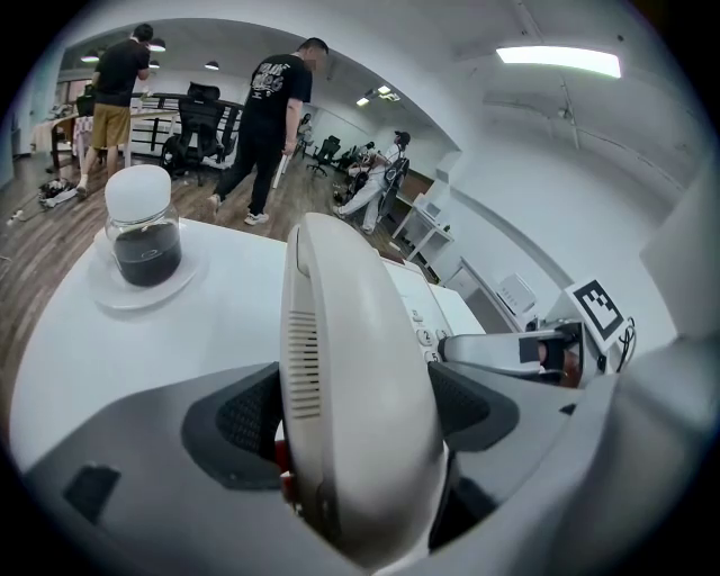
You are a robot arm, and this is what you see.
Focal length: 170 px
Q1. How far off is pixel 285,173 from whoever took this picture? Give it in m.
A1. 2.798m

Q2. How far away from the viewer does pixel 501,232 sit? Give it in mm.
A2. 1881mm

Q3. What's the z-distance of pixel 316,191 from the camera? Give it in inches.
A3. 114.1in

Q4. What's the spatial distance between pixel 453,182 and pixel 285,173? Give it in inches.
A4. 123.6in

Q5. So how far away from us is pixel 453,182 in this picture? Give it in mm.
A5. 2518mm

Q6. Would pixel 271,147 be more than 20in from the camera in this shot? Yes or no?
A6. yes

